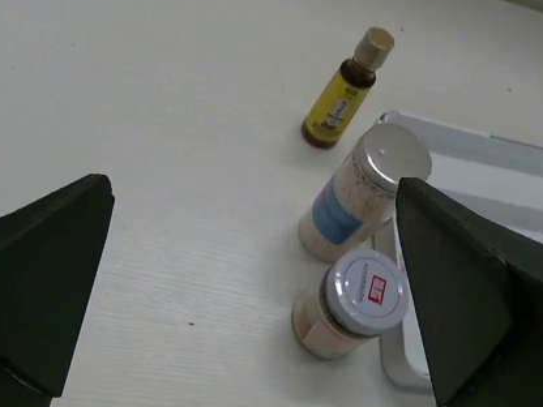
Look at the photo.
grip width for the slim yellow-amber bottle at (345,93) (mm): 35
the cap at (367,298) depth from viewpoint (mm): 370
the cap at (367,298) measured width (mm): 60
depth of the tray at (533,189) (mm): 611
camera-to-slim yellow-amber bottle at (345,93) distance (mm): 493
